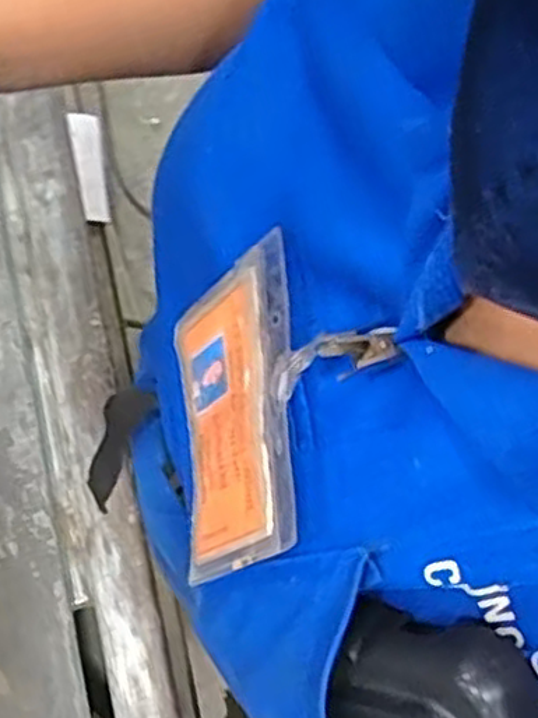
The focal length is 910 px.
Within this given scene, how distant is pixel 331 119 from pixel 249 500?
122 millimetres

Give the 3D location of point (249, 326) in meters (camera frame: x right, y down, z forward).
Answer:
(-0.006, -0.011, 0.301)

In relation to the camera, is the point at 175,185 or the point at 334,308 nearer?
the point at 334,308

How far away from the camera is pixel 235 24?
1.420 feet

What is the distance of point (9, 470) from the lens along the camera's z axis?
67.8 cm

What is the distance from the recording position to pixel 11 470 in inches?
26.72

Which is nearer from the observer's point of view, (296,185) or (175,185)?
(296,185)

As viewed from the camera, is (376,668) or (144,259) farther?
(144,259)

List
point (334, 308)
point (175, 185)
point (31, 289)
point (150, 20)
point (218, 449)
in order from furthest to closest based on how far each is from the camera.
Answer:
point (31, 289) → point (150, 20) → point (175, 185) → point (218, 449) → point (334, 308)

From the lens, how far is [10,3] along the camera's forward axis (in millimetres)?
388

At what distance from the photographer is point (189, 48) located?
43.4cm

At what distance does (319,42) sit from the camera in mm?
291

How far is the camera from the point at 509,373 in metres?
0.222

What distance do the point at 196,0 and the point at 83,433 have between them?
367 mm

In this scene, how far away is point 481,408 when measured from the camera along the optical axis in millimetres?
223

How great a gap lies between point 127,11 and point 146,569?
40.6 cm

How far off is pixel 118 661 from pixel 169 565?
24.9cm

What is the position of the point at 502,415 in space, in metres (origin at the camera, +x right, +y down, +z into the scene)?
(0.056, 0.014, 0.219)

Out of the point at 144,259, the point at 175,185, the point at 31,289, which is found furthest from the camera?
the point at 144,259

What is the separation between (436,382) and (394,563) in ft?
0.176

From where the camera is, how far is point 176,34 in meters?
0.425

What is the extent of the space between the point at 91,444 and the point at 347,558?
46.0 centimetres

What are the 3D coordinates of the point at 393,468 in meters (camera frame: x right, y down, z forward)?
(0.035, 0.031, 0.254)
